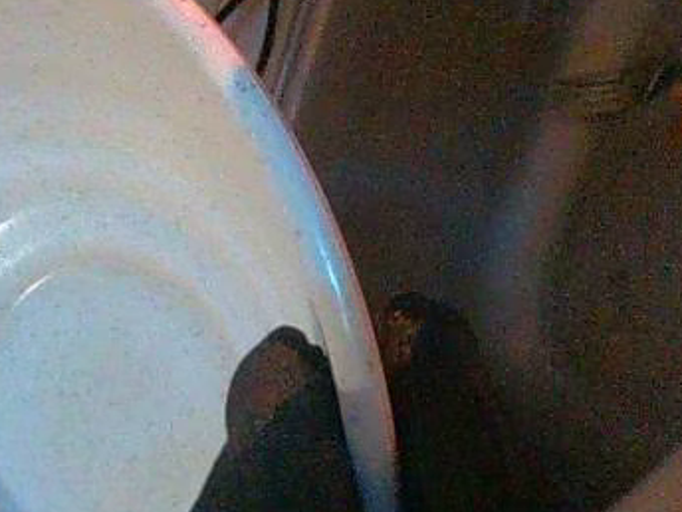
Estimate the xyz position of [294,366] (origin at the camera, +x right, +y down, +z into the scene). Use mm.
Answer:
(-5, 11, 77)

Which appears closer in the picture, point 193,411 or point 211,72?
point 211,72

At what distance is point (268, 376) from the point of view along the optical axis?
7.7 cm

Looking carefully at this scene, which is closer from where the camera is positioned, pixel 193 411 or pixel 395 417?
pixel 395 417

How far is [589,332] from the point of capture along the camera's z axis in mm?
452

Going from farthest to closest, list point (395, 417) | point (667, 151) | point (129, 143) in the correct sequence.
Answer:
point (667, 151), point (129, 143), point (395, 417)

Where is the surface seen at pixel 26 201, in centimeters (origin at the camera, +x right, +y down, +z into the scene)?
(-5.6, -1.0, 14.0)

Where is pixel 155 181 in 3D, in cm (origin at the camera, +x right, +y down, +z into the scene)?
(-2.9, -1.1, 12.4)

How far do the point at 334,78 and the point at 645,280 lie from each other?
20.5cm

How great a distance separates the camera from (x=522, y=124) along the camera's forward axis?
0.506 meters

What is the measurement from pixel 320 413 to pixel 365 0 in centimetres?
43.0

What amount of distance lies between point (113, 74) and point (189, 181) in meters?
0.018

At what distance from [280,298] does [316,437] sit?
0.039 m

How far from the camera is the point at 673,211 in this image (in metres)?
0.429

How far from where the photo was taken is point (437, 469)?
67 millimetres

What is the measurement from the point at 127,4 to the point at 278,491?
5.4 centimetres

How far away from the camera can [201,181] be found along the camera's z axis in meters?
0.117

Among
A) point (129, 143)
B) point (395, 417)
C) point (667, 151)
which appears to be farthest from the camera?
point (667, 151)

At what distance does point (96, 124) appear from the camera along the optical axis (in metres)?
0.125

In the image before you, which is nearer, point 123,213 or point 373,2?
point 123,213

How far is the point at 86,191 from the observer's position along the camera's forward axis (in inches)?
5.27

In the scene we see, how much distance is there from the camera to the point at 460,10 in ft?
1.597

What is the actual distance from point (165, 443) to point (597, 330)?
0.359 metres
